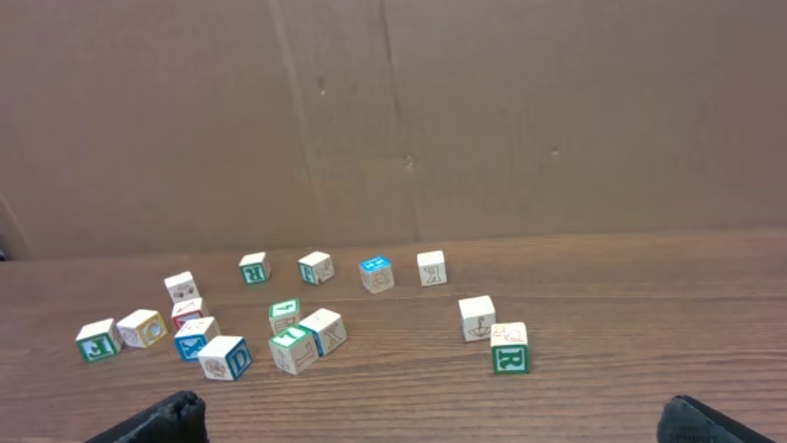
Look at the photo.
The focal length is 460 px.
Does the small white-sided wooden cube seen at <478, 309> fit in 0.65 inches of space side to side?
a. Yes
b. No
b
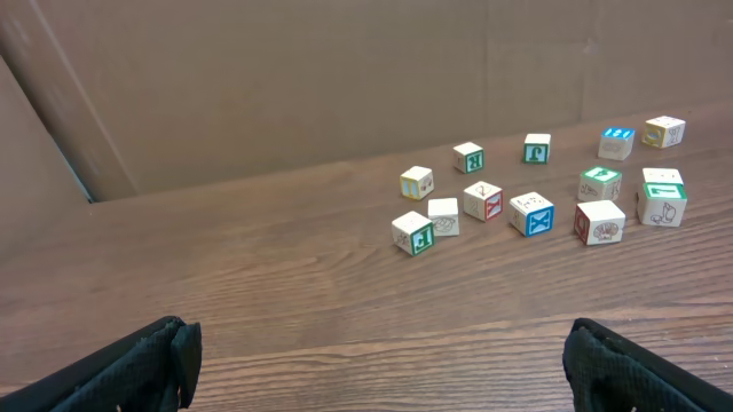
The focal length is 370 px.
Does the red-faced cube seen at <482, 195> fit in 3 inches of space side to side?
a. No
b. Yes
b
